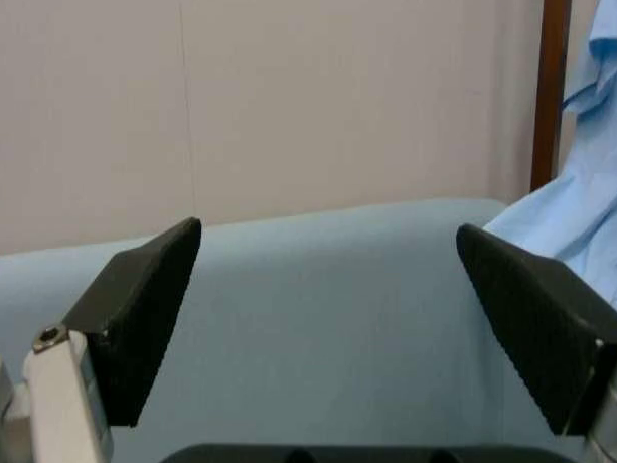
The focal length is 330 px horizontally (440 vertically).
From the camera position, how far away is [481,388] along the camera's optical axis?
2.244ft

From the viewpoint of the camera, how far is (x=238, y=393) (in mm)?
507

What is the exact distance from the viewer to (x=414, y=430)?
64.7cm

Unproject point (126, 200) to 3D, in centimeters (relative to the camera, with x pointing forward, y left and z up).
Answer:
(52.4, 29.7, 3.7)

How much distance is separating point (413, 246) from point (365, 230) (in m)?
0.095

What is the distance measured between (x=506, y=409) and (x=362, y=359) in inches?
13.55

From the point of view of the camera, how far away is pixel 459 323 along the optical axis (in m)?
0.652

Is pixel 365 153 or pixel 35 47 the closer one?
pixel 35 47

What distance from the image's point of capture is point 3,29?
1.434 feet

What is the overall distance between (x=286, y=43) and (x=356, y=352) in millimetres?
431

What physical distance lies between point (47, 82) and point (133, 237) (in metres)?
0.207

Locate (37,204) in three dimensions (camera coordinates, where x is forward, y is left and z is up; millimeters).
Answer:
(477, 406, 30)

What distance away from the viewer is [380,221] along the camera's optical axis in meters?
0.600

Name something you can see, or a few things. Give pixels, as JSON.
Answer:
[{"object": "shirt", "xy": [586, 192]}]

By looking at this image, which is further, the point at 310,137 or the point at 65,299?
the point at 310,137

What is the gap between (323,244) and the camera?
0.553 meters

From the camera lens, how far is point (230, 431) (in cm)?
51.0
